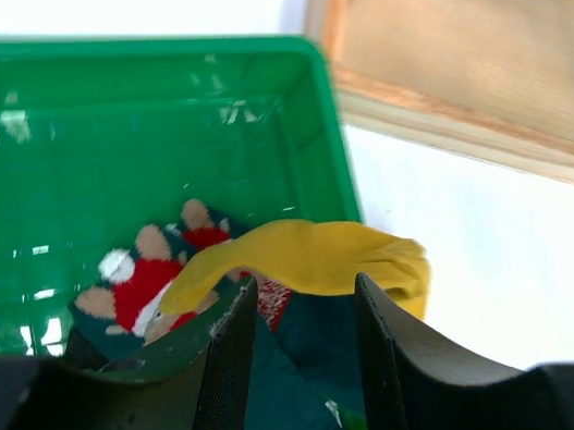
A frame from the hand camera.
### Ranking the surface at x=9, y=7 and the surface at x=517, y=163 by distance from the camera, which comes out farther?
the surface at x=517, y=163

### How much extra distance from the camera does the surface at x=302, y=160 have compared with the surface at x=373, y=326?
21 centimetres

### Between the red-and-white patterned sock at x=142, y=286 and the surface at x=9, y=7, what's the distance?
20 centimetres

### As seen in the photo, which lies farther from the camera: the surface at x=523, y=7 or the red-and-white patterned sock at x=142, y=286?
the surface at x=523, y=7

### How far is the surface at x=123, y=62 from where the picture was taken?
25 centimetres

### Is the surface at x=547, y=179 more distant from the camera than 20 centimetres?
yes

